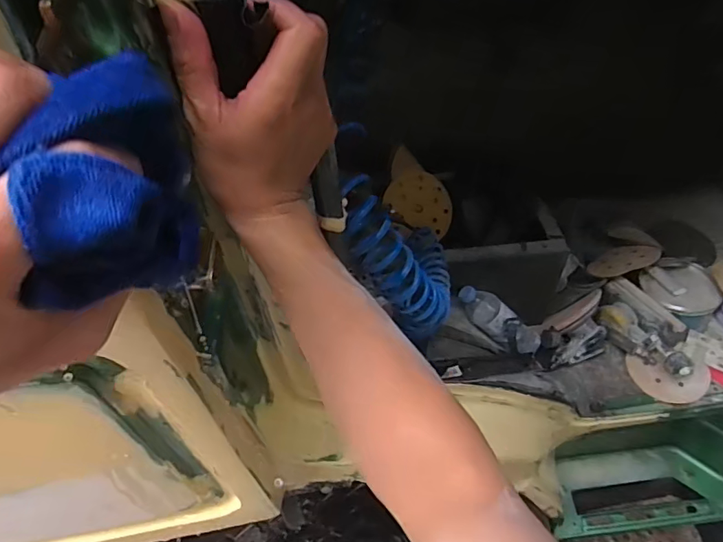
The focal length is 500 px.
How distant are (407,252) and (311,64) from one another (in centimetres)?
28.0

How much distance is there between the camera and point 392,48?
3.701ft

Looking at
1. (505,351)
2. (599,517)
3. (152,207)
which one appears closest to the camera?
(152,207)

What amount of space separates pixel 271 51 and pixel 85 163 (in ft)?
0.472

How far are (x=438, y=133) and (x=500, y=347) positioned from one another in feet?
1.631

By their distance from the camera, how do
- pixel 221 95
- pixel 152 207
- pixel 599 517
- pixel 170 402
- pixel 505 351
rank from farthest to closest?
1. pixel 599 517
2. pixel 505 351
3. pixel 170 402
4. pixel 221 95
5. pixel 152 207

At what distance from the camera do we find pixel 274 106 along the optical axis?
283mm

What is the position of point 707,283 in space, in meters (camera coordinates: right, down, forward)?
(0.676, 0.025, 0.918)

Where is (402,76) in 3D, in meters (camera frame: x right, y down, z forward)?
(0.096, -0.443, 1.121)

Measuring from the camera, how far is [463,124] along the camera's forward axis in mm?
1064

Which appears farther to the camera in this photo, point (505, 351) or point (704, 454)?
point (704, 454)

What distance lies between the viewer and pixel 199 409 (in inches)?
15.96

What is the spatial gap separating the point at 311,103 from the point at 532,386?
576 millimetres

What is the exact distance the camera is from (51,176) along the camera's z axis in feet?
0.527

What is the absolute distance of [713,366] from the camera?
2.895 ft

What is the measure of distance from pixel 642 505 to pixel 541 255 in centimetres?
79.5

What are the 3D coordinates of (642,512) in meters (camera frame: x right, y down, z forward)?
(0.694, 0.597, 1.175)

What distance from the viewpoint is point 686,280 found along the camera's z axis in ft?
3.070

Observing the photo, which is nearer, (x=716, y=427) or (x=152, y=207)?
(x=152, y=207)

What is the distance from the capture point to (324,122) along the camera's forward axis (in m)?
0.319

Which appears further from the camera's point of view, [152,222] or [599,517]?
[599,517]

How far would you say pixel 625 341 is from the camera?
0.896 m

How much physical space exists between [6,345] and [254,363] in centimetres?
34.0
